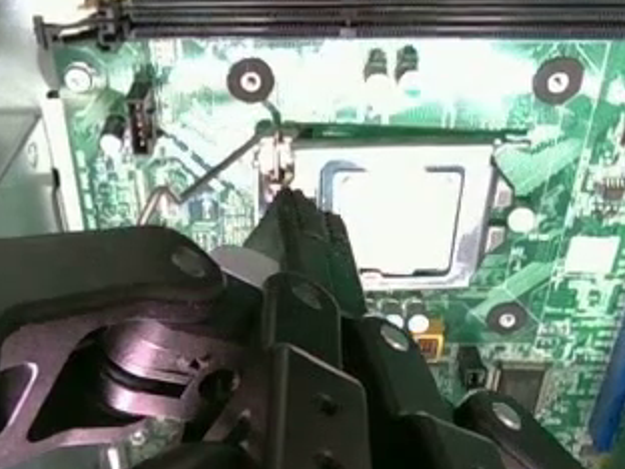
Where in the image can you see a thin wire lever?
(211, 171)

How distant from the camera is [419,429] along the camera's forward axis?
101 mm

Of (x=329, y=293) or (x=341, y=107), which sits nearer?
(x=329, y=293)

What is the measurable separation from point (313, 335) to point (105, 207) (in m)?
0.128

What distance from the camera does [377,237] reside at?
222 millimetres

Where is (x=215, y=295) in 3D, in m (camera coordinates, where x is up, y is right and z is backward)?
(-0.009, -0.014, -0.112)

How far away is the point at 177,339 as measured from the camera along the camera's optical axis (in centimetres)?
10.9

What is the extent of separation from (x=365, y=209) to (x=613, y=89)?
68mm

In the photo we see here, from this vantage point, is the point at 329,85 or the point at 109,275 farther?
the point at 329,85

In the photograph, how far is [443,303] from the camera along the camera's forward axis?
0.243 m

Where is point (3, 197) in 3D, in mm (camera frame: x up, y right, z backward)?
(9, -75, -188)

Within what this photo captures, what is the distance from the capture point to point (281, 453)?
0.080 metres

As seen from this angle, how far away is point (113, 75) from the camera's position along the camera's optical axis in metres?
0.202

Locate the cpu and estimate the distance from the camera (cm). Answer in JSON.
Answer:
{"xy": [395, 209], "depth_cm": 21.7}

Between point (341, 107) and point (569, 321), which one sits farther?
point (569, 321)

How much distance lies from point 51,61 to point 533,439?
157 millimetres

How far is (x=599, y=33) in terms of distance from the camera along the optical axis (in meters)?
0.192

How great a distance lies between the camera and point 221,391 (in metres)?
0.112

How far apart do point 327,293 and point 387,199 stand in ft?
0.296
